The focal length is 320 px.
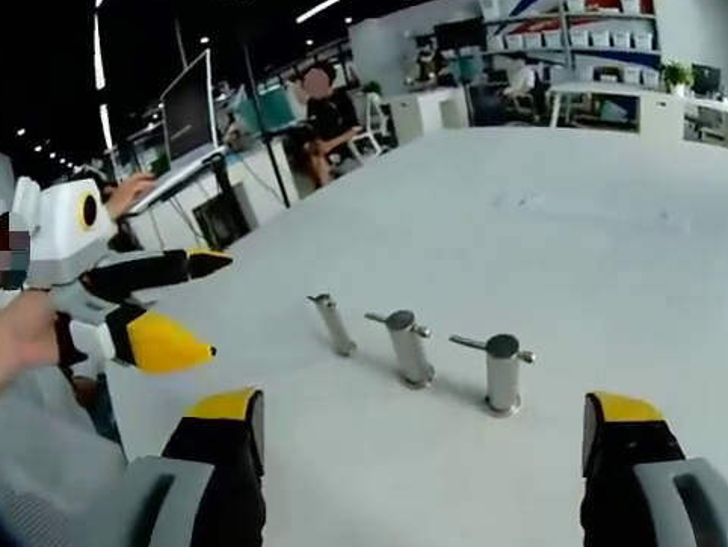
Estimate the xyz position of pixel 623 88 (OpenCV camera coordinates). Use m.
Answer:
(2.525, -1.846, 1.982)

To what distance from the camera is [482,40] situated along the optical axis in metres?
2.74

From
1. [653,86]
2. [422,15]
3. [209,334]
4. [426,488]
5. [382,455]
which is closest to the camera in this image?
[426,488]

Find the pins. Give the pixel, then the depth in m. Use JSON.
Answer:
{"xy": [410, 346], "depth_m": 0.206}

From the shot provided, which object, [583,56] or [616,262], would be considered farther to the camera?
[583,56]

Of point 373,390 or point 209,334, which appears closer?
point 373,390

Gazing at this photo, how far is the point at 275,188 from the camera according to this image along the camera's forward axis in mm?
2059

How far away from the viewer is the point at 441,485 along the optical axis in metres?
0.16

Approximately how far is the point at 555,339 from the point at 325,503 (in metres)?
0.21

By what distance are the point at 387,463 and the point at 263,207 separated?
2.09m

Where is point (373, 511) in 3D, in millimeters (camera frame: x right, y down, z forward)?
(0, 148, 158)

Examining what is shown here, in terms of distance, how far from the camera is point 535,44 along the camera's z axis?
3325 millimetres

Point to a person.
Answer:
[317, 114]

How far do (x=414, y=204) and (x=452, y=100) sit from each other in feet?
11.37

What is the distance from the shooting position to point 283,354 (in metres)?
0.30

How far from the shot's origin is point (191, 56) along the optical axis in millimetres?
3198

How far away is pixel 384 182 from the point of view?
2.176 feet

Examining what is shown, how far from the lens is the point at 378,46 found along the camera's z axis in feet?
14.94

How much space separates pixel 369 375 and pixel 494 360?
0.393ft
